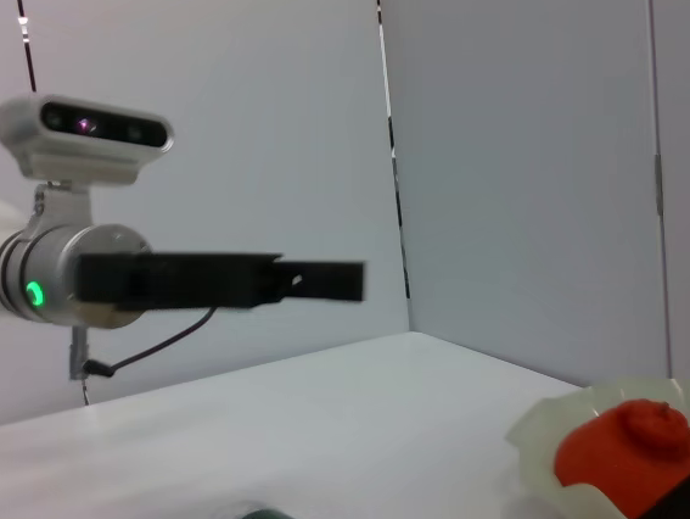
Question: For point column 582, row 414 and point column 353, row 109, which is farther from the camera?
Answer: Point column 353, row 109

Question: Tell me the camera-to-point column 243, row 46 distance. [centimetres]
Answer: Approximately 85.2 centimeters

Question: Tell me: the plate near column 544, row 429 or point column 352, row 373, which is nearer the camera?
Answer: The plate near column 544, row 429

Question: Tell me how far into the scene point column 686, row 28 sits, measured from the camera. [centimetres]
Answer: Approximately 53.4 centimeters

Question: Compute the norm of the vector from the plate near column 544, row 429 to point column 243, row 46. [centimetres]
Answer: Approximately 56.9 centimeters

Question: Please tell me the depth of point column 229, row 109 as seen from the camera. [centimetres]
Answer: Approximately 85.5 centimeters

